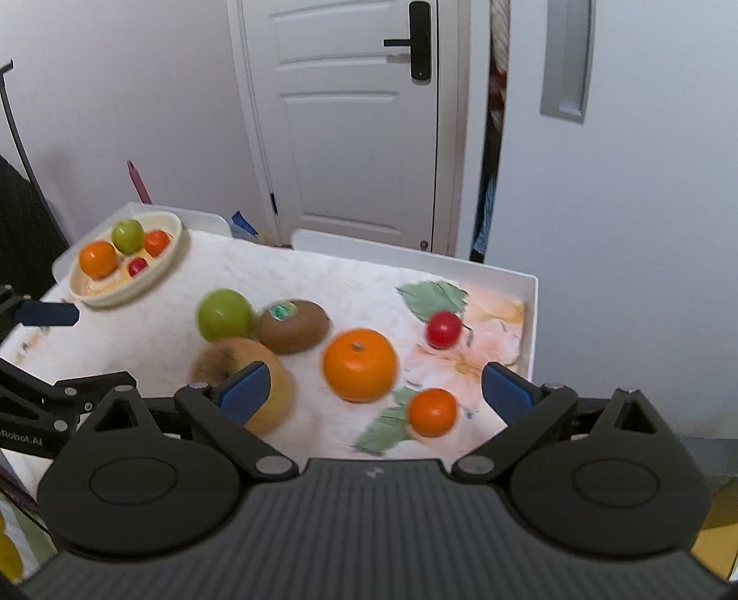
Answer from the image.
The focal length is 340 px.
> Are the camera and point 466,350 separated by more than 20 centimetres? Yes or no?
yes
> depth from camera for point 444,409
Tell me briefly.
Depth: 22.3 centimetres.
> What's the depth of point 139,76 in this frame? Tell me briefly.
Looks like 76.1 centimetres.
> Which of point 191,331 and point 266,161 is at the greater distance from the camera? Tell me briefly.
Point 266,161 sits farther back.
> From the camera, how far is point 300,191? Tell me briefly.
It's roughly 146.7 centimetres from the lens.
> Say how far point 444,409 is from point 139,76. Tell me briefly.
122.1 centimetres or so.
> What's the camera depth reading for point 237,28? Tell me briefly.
101.1 centimetres.
